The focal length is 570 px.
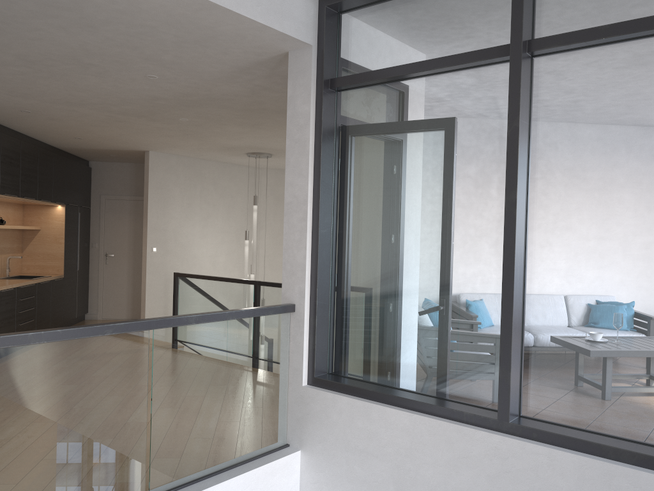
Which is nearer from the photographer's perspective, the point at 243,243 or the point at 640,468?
the point at 640,468

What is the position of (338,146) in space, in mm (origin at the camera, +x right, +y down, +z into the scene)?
(70, -625, 3562)

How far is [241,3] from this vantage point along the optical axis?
3.02 metres

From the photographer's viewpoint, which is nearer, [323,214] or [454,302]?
[454,302]

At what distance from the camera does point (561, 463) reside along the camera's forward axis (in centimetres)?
254

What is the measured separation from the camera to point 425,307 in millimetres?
3166

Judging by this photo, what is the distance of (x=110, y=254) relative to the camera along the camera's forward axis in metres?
9.71

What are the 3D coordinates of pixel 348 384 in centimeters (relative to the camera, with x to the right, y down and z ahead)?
(13, 82, 335)

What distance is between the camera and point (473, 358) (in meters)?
2.98

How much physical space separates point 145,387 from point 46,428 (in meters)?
0.48

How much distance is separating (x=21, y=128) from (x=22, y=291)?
6.54 ft

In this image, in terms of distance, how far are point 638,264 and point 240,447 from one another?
2.29 meters

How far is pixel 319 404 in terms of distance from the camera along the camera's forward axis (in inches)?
135

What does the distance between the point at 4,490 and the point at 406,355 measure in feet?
6.65

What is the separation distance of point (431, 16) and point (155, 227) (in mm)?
6106

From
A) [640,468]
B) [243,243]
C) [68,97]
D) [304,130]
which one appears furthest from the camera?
[243,243]

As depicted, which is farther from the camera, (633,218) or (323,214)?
(323,214)

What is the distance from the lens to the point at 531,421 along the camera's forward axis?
276 cm

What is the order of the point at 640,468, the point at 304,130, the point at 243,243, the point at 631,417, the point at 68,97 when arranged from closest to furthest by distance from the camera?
the point at 640,468 < the point at 631,417 < the point at 304,130 < the point at 68,97 < the point at 243,243

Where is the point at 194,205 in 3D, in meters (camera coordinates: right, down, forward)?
(-2.07, -0.62, 8.85)

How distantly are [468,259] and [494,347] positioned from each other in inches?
18.7

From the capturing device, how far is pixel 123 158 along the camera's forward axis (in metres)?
9.19

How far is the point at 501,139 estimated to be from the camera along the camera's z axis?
2.90 m
